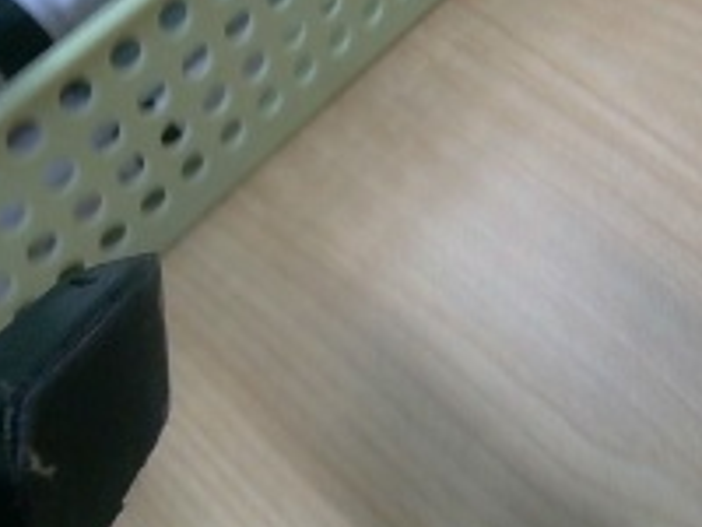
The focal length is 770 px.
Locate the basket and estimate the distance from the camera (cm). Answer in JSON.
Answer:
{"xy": [222, 72], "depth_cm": 20.6}

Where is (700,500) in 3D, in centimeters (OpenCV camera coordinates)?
(8.1, 5.5, 17.3)

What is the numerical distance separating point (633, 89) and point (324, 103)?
0.318 ft

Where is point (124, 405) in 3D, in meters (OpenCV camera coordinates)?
(-0.024, 0.015, 0.083)

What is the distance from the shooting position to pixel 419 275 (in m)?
0.216

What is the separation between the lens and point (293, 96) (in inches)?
9.19

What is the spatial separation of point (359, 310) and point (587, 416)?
6.7 centimetres

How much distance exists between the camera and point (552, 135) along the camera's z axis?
22.9cm

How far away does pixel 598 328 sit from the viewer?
0.198m

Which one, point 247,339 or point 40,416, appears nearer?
point 40,416

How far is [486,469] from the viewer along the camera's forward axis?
187 millimetres

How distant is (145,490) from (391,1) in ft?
0.529

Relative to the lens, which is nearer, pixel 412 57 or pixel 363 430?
pixel 363 430

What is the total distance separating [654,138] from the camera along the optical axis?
0.728 ft

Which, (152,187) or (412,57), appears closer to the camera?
(152,187)

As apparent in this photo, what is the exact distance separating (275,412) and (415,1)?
140mm

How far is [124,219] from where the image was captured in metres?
0.212

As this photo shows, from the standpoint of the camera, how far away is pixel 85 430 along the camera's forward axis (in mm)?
74
